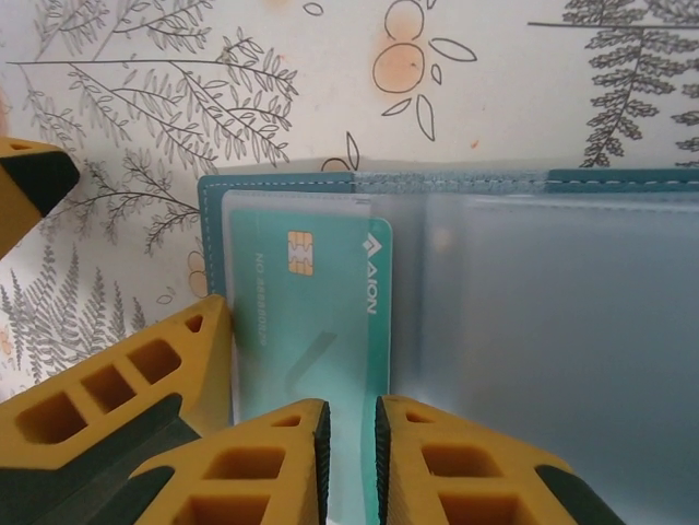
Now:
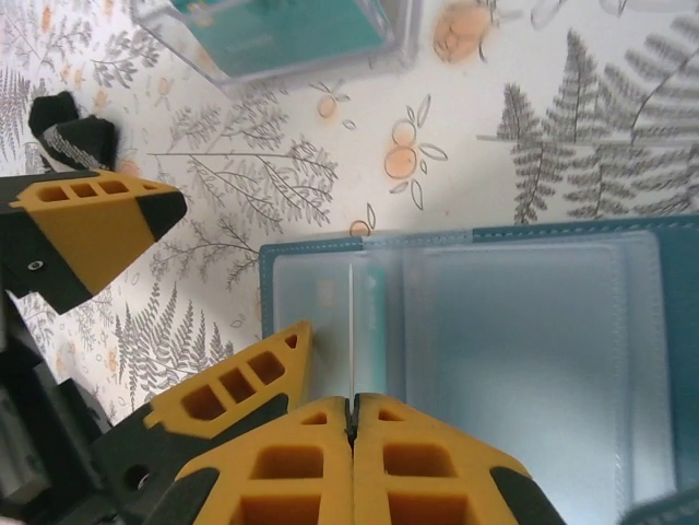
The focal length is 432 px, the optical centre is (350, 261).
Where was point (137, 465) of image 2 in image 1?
moved
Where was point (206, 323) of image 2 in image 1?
[123, 298]
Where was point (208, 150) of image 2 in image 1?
[96, 55]
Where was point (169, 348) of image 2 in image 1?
[78, 328]
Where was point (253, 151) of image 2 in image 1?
[166, 55]
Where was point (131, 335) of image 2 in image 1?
[25, 311]
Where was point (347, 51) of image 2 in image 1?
out of view
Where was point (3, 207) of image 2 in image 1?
out of view
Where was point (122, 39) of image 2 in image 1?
out of view
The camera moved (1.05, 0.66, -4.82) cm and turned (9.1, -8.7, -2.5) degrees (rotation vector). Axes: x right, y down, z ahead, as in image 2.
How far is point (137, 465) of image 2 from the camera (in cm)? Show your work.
Match in image 1: it moved, so can't triangulate
Depth ≈ 10.8 cm
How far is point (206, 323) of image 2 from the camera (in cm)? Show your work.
Match in image 1: (123, 298)
Lens distortion: small
Corrected for the turn = (123, 298) rotated by (-9.1, 8.7, 2.5) degrees = (194, 356)
Disparity in y = 356 − 323 = 33 px
Pixels from centre = 356 − 261 = 95 px
Depth = (focal length × move down − pixels from centre × move ahead) ÷ disparity = (432 × 0.66 − 95 × (-4.82)) ÷ 33 = (285.12 − (-457.9)) ÷ 33 = 743.02 ÷ 33 = 22.5 cm
